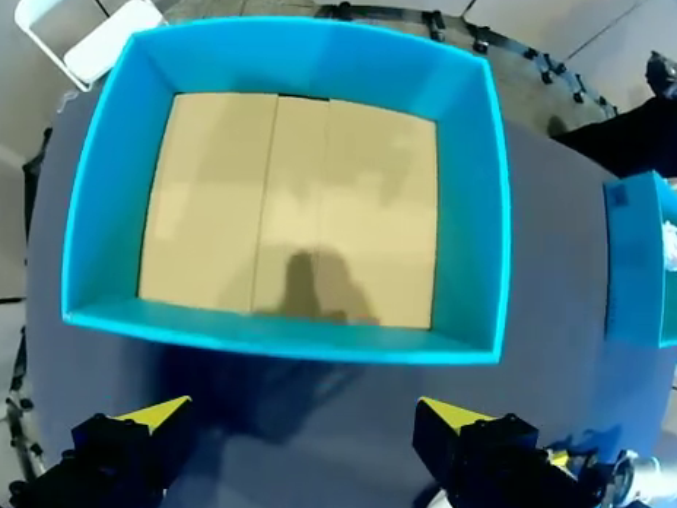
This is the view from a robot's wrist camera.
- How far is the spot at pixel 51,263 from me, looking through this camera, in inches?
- Maybe 11.8 in.
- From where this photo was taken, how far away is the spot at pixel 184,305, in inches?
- That's 12.5 in.
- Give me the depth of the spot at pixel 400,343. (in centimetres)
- 25.0 cm, roughly.
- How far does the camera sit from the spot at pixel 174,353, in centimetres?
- 31.7 cm.
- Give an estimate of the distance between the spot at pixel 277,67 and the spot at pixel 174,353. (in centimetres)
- 35.8 cm or so.
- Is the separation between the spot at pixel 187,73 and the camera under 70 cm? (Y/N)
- Y
